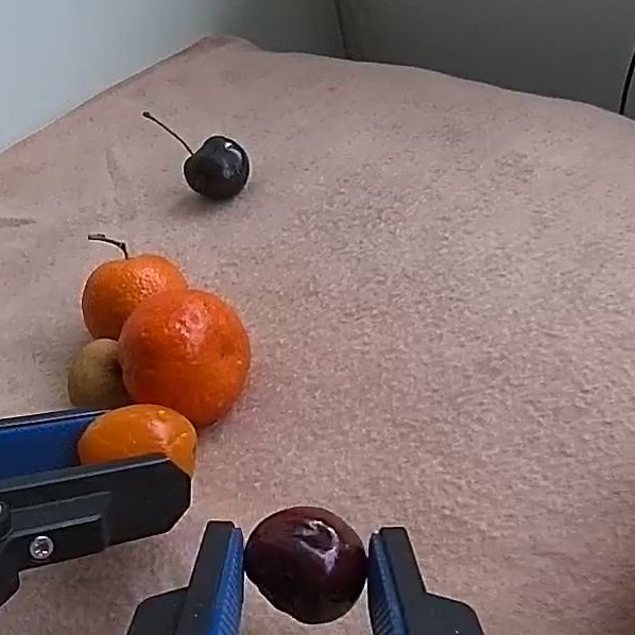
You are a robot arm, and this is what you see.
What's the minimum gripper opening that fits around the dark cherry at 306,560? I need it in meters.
About 0.024 meters.
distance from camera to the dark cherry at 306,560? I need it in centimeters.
Roughly 11.9 centimeters from the viewpoint.
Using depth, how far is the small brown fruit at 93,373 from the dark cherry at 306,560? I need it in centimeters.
Approximately 10.6 centimeters.
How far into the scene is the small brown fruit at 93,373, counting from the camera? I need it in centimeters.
It's roughly 19.5 centimeters from the lens.
